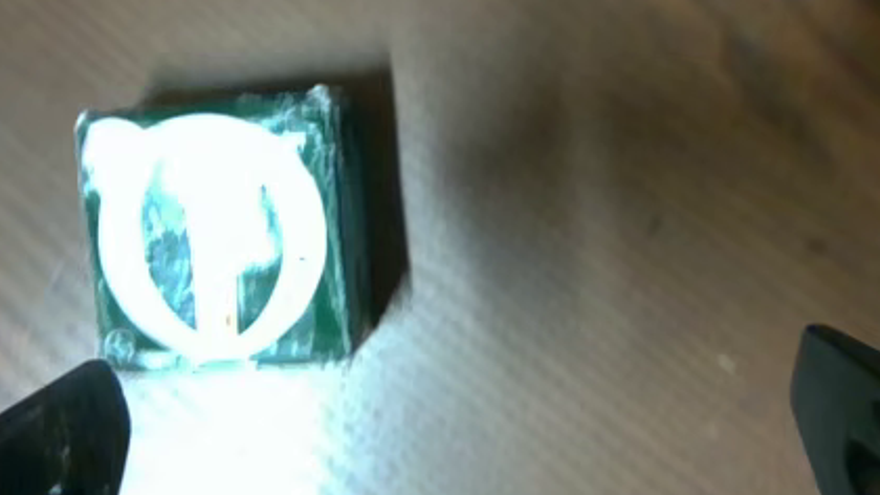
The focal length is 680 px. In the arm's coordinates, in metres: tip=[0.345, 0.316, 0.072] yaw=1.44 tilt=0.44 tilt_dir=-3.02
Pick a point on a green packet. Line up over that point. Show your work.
Green packet: at (221, 189)
Spot straight below the gripper: (476, 295)
Error right in the image ≈ -0.056 m
Error up in the image ≈ 0.027 m
Image right, in the arm's axes = (cos(yaw), sin(yaw)) = (cos(1.44), sin(1.44)) = (0.130, 0.991)
Image up, in the arm's axes = (-sin(yaw), cos(yaw)) = (-0.991, 0.130)
Move = error right × image right + error up × image up = -0.056 × (0.130, 0.991) + 0.027 × (-0.991, 0.130) = (-0.034, -0.052) m
Target = tip + move = (0.345, 0.316) + (-0.034, -0.052) = (0.311, 0.264) m
Length of the move = √((-0.034)² + (-0.052)²) = 0.062 m
Already lined up (within 0.02 m)? 0.062 ≥ 0.02, so no
